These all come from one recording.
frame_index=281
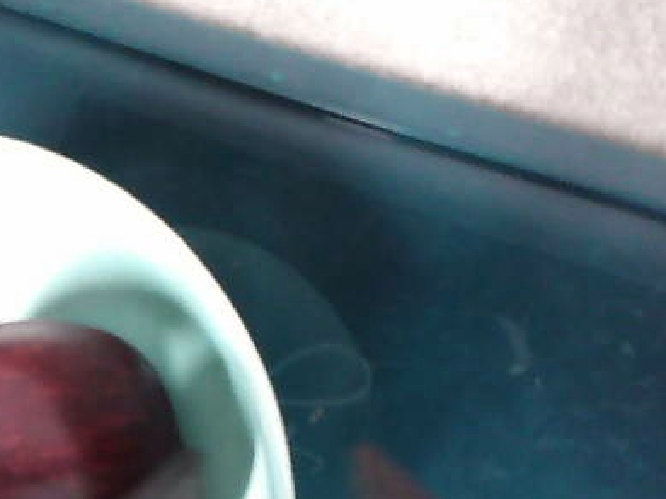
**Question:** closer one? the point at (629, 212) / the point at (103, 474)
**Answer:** It's the point at (103, 474).

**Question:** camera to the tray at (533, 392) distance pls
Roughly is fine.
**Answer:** Somewhere near 15 centimeters.

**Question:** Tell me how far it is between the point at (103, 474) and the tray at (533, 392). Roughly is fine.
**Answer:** About 8 centimeters apart.

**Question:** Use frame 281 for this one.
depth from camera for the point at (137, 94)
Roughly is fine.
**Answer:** Maybe 17 centimeters.

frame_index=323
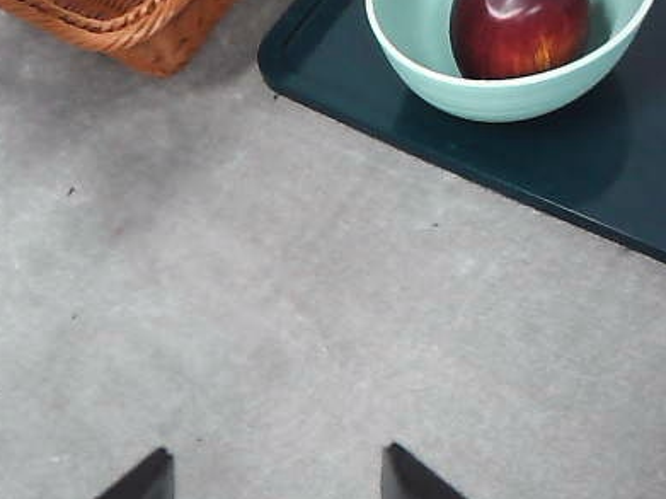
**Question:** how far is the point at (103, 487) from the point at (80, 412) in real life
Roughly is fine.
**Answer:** About 4 centimeters apart.

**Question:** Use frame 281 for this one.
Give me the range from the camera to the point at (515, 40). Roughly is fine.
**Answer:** Around 16 centimeters.

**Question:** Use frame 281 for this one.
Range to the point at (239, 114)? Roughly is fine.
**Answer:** Looks like 17 centimeters.

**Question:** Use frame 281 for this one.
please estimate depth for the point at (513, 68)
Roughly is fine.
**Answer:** 16 centimeters.

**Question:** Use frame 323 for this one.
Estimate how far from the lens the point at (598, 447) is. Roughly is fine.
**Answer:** It's roughly 30 centimeters from the lens.

